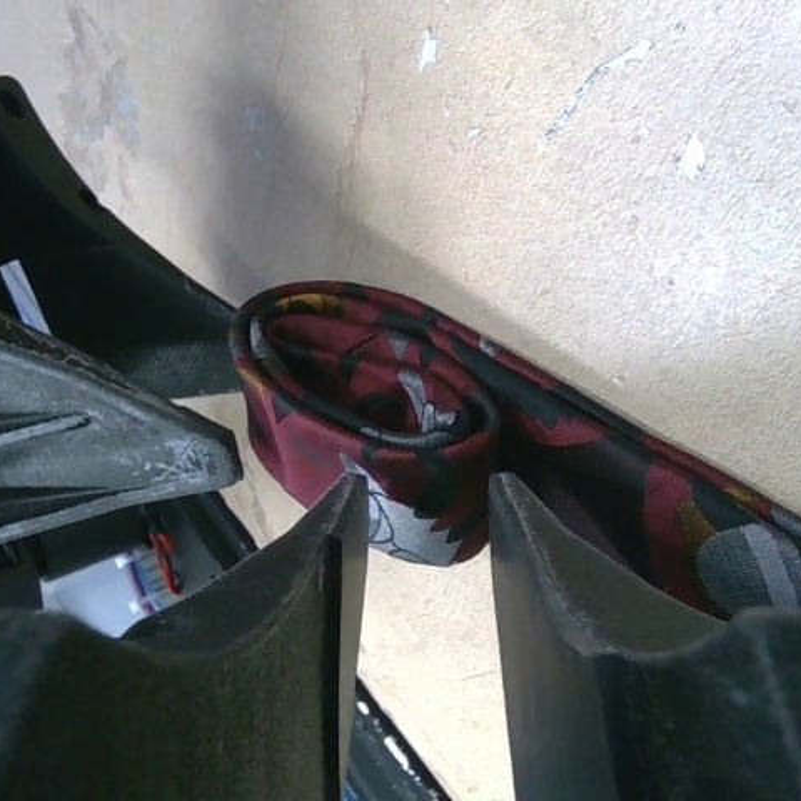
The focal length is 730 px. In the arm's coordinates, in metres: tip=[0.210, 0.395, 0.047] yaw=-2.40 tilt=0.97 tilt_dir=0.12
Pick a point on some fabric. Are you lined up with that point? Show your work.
Fabric: at (389, 399)
Spot straight below the gripper: (428, 486)
Gap right in the picture: about -0.024 m
Gap up in the picture: about 0.009 m
Picture right, in the arm's axes = (cos(yaw), sin(yaw)) = (cos(-2.40), sin(-2.40)) = (-0.737, -0.675)
Picture up, in the arm's axes = (-sin(yaw), cos(yaw)) = (0.675, -0.737)
Move = gap right * picture right + gap up * picture up = -0.024 * (-0.737, -0.675) + 0.009 * (0.675, -0.737) = (0.024, 0.010) m
New position = tip + move = (0.210, 0.395) + (0.024, 0.010) = (0.234, 0.405) m
Distance to move = sqrt(0.024^2 + 0.010^2) = 0.026 m
Lined up (within 0.02 m)? 0.026 >= 0.02, so no
